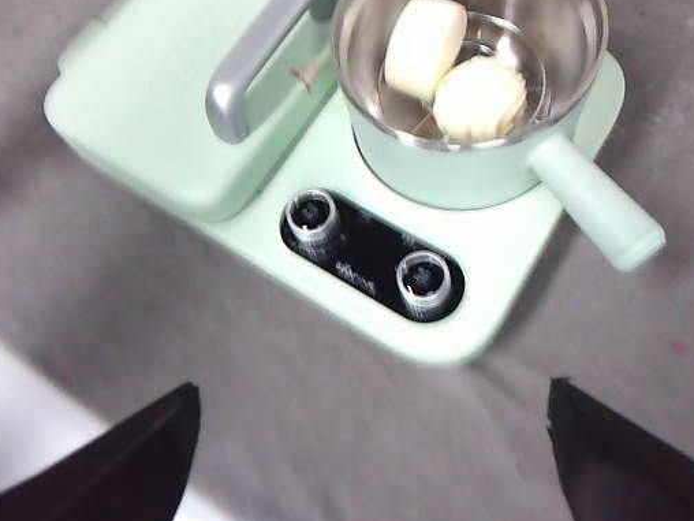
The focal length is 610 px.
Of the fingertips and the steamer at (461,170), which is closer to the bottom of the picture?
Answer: The fingertips are nearer the bottom of the picture than the steamer at (461,170).
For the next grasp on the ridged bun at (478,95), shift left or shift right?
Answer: Right!
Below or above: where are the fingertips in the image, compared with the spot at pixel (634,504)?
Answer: In the image, the fingertips are above the spot at pixel (634,504).
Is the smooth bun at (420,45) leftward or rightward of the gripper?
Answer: Right, as far as I can tell.
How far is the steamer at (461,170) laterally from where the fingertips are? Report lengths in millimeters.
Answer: Looks like 50 millimeters right.
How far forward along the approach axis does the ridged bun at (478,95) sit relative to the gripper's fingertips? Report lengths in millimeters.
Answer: Around 264 millimeters forward.
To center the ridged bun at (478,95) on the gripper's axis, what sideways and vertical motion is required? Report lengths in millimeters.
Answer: It's 61 millimeters right and 28 millimeters up.
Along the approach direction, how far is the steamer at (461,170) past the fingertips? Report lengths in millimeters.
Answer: Estimated 242 millimeters.
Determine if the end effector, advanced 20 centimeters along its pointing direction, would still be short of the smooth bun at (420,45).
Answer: Yes
